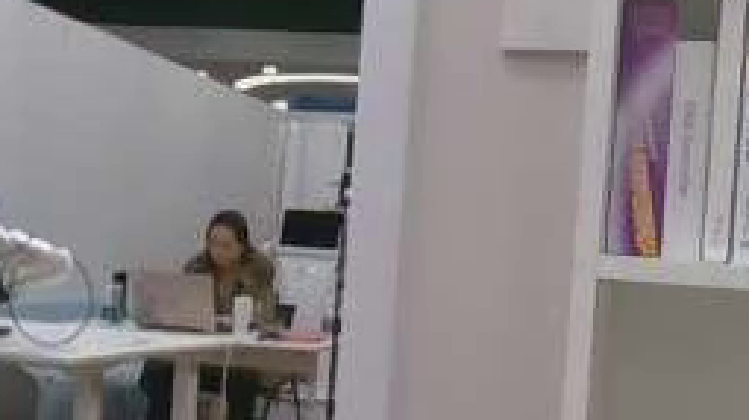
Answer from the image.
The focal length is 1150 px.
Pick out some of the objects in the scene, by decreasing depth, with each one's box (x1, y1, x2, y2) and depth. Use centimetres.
1. laptop: [132, 270, 217, 332]; 461.0 cm
2. book: [661, 41, 717, 261]; 88.8 cm

